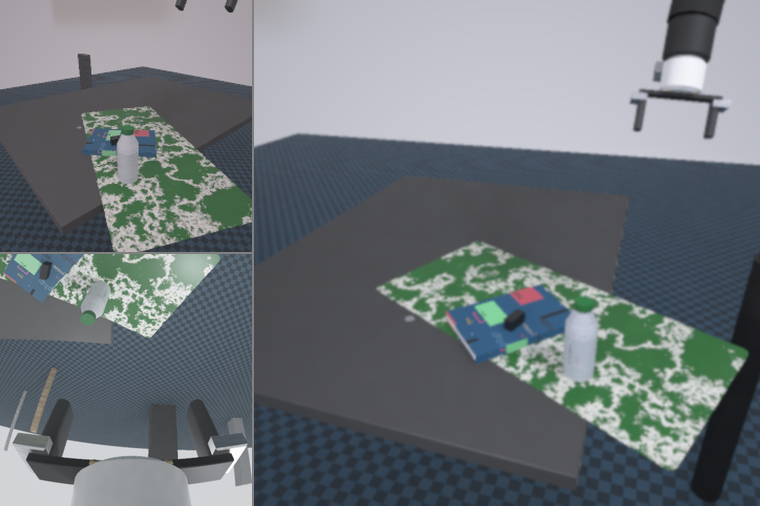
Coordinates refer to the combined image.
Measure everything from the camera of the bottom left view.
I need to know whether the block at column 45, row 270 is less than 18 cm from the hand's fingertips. no
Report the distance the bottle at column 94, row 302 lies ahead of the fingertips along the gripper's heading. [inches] 11.3 in
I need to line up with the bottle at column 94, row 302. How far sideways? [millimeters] left 72 mm
